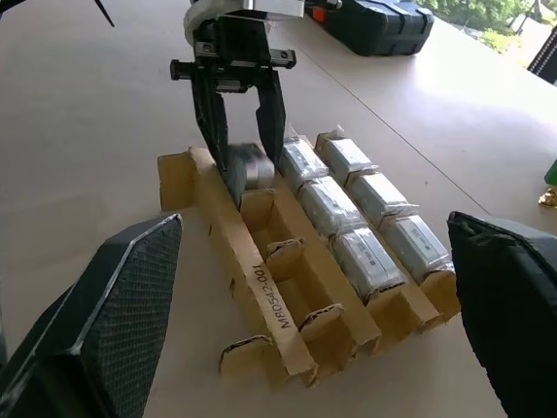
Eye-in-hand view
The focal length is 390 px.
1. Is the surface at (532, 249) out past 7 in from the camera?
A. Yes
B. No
B. No
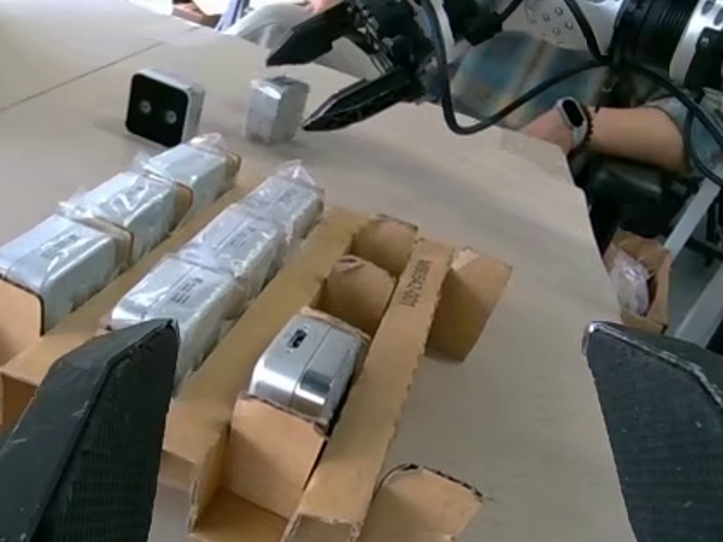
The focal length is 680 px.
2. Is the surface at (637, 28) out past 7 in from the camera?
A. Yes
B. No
A. Yes
